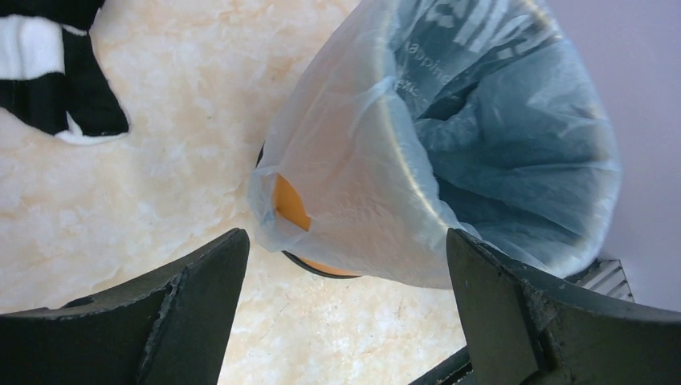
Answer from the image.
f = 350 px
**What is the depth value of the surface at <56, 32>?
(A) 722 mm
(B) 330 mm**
B

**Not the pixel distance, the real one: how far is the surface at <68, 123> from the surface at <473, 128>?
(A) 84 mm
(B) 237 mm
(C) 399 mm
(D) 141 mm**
C

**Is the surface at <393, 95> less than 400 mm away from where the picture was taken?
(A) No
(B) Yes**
B

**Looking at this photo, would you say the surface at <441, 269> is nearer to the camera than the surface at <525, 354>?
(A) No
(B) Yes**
A

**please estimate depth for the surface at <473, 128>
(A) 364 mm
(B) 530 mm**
A

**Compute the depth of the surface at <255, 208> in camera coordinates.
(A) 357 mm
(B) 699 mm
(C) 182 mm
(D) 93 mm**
A

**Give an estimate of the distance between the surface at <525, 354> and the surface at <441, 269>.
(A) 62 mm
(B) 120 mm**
B

